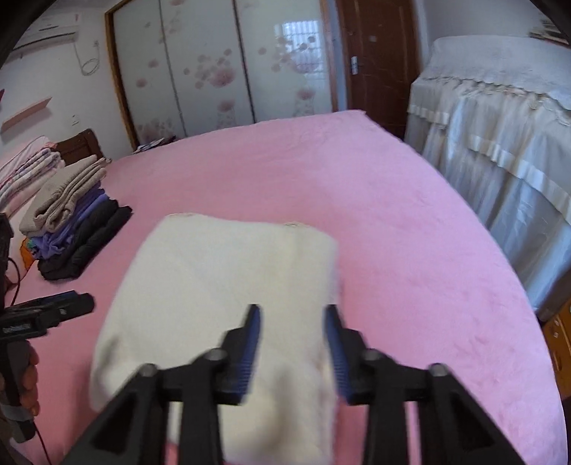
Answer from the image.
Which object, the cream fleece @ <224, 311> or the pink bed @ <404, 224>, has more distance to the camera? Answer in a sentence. Between the pink bed @ <404, 224> and the cream fleece @ <224, 311>, the one that lies farther from the camera is the pink bed.
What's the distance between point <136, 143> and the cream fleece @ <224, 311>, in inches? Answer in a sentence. The real-world distance between point <136, 143> and the cream fleece @ <224, 311> is approximately 103.6 in.
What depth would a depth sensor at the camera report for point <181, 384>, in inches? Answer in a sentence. From where the picture was taken, point <181, 384> is about 2.3 in away.
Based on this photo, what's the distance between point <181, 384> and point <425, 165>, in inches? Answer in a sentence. In the real scene, point <181, 384> and point <425, 165> are separated by 24.8 in, point to point.
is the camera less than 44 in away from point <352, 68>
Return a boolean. False
